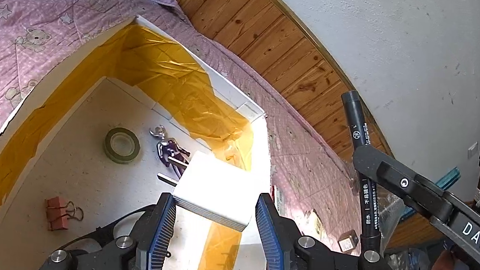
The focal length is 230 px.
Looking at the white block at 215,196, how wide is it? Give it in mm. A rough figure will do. 41mm
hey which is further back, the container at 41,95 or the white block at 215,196 the container
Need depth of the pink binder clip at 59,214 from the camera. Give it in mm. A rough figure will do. 174mm
